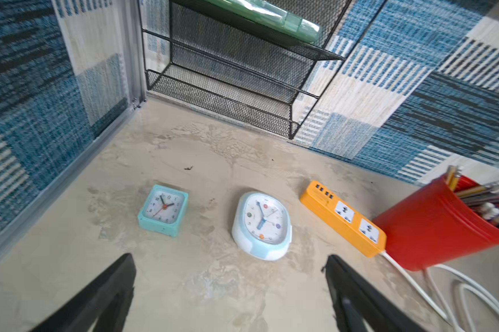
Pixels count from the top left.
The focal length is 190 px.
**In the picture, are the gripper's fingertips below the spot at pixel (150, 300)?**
No.

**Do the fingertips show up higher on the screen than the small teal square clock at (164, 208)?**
No.

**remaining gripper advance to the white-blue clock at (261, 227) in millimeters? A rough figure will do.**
Only counting the approach direction, the white-blue clock at (261, 227) is forward of the fingertip plane by 162 millimeters.

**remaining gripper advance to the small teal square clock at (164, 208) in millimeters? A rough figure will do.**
Only counting the approach direction, the small teal square clock at (164, 208) is forward of the fingertip plane by 163 millimeters.

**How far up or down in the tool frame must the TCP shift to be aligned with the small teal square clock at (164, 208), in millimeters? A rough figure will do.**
The up/down offset of the small teal square clock at (164, 208) from the tool axis, in the tool frame, is 110 millimeters down.

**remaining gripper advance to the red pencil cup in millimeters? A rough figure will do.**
Only counting the approach direction, the red pencil cup is forward of the fingertip plane by 162 millimeters.

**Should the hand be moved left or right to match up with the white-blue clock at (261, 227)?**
Relative to the gripper, the white-blue clock at (261, 227) is on the right.

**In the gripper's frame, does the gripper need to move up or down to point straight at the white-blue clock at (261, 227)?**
In gripper coordinates, pointing straight at the white-blue clock at (261, 227) requires the gripper to move down.

